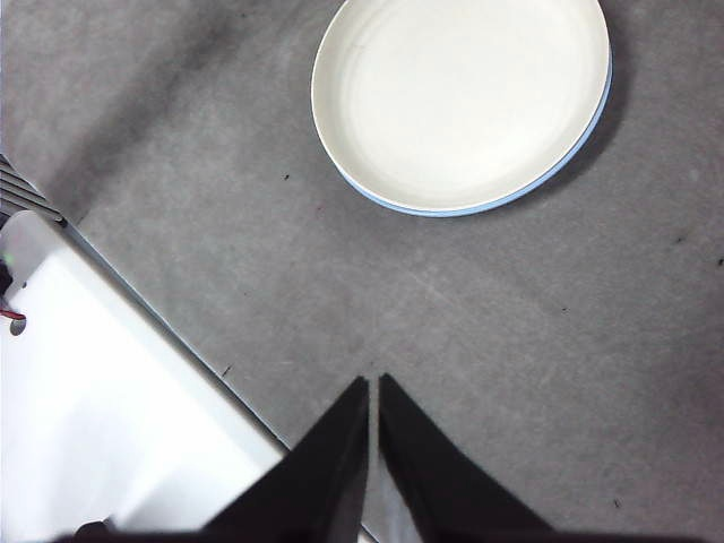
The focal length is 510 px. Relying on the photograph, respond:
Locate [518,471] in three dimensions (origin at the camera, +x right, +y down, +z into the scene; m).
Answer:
(0.085, 0.117, 0.297)

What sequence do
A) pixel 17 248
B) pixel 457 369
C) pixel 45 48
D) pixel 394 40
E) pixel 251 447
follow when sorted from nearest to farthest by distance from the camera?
pixel 457 369, pixel 251 447, pixel 394 40, pixel 17 248, pixel 45 48

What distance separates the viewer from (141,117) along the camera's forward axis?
48.2cm

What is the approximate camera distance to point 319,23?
1.447ft

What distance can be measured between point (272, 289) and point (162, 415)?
124 mm

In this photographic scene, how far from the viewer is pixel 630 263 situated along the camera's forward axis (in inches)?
12.01

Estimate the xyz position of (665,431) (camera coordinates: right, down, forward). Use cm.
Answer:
(16.0, 8.8, 27.8)

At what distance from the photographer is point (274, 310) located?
14.96 inches

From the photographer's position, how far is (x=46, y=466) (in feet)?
1.333

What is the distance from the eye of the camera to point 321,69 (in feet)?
1.314

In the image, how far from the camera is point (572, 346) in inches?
11.96

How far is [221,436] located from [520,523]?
1.089 ft

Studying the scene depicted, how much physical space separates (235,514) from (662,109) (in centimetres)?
35.1

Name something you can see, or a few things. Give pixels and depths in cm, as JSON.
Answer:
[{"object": "white plate", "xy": [459, 97], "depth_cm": 36.8}]

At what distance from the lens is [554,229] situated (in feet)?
1.068

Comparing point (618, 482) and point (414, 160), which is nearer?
point (618, 482)

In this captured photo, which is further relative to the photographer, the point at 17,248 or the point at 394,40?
the point at 17,248

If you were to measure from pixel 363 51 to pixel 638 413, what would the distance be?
32.2 cm
